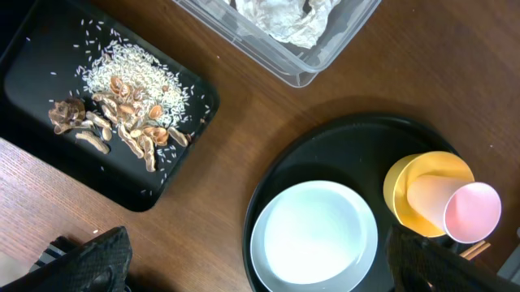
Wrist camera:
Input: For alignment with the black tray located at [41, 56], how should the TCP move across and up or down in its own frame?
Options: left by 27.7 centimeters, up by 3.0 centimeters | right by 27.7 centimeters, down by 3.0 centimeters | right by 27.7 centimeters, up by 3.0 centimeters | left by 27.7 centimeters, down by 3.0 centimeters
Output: left by 27.7 centimeters, up by 3.0 centimeters
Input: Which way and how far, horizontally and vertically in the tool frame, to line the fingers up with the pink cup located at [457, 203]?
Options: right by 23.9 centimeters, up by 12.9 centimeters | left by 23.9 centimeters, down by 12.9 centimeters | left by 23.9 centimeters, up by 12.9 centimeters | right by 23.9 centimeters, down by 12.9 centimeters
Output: right by 23.9 centimeters, down by 12.9 centimeters
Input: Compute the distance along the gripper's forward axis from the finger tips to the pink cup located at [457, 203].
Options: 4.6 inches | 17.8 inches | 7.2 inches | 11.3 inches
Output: 7.2 inches
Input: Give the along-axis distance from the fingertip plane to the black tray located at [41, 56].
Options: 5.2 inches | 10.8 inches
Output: 10.8 inches
